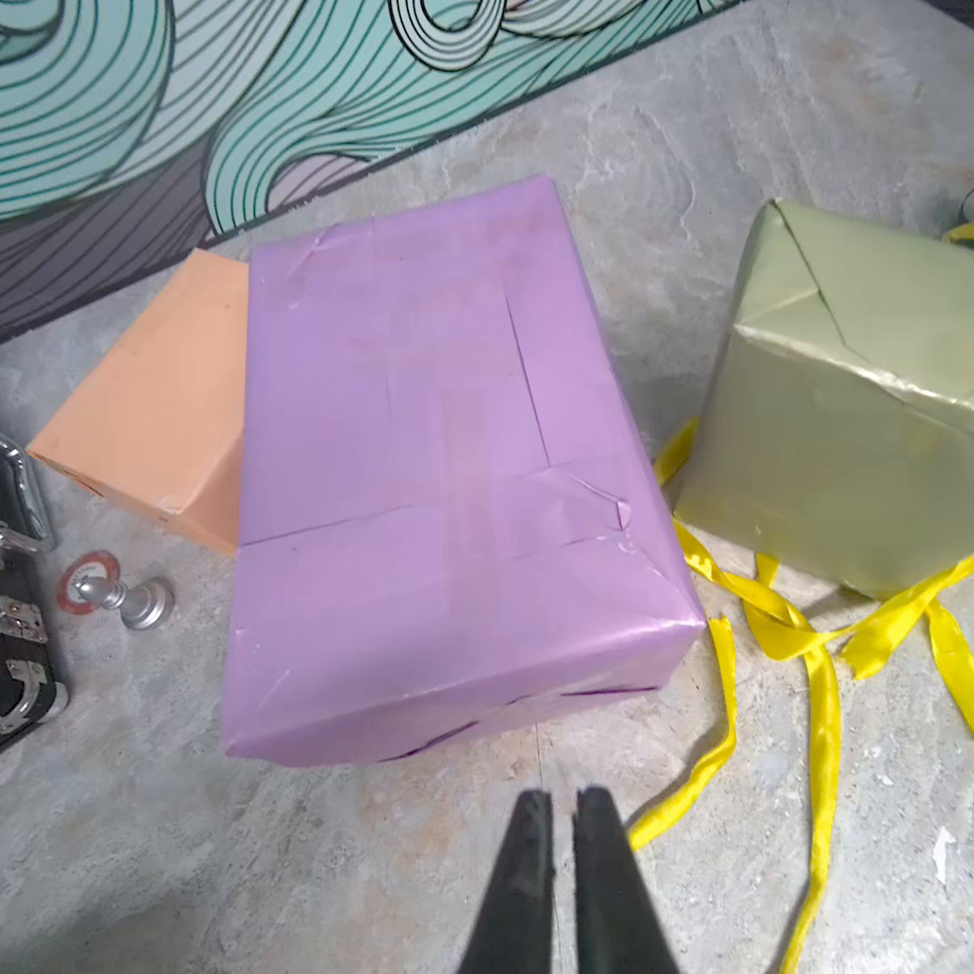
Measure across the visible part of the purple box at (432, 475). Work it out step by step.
Physical span ≈ 16.1 cm
Edges: (240, 524), (634, 424)
Span in the image = √((634 - 240)² + (524 - 424)²) = 406 px
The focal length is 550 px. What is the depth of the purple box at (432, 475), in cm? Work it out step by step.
Distance from the camera = focal length × physical span / span in the image = 550 × 16.1 / 406 = 21.8 cm
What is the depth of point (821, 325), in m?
0.18
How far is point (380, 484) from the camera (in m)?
0.22
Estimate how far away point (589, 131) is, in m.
0.51
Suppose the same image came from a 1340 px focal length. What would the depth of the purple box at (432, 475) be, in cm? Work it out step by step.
Distance from the camera = focal length × physical span / span in the image = 1340 × 16.1 / 406 = 53.1 cm
